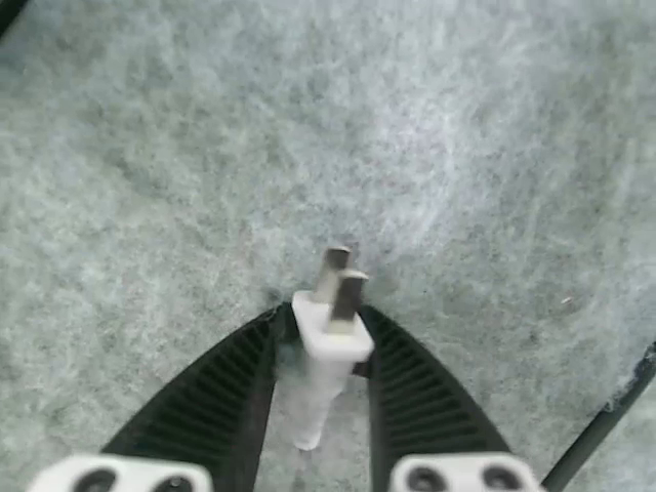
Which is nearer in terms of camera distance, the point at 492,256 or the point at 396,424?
the point at 396,424

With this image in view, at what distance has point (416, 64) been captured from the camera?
4.02 inches

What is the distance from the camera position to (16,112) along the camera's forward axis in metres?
0.096

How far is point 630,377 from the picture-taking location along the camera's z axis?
14.2cm

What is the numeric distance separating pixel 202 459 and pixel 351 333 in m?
0.040

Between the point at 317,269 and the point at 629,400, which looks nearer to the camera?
the point at 317,269

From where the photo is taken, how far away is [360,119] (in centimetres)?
10.5

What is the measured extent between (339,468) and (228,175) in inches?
3.71

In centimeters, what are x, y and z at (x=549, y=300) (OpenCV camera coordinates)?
(5.9, 1.5, 12.8)

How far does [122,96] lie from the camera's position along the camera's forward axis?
0.320 ft

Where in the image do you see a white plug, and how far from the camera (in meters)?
[326,343], 0.100 meters

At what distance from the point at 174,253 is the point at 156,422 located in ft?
0.139

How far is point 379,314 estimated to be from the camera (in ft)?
0.378

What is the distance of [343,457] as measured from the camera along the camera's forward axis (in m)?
0.139

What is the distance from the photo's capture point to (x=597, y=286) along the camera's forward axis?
0.422 ft

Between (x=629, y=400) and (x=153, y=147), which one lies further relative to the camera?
(x=629, y=400)

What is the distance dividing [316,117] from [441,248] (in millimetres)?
46

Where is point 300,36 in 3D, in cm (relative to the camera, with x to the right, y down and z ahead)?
(-0.8, -4.4, 9.7)
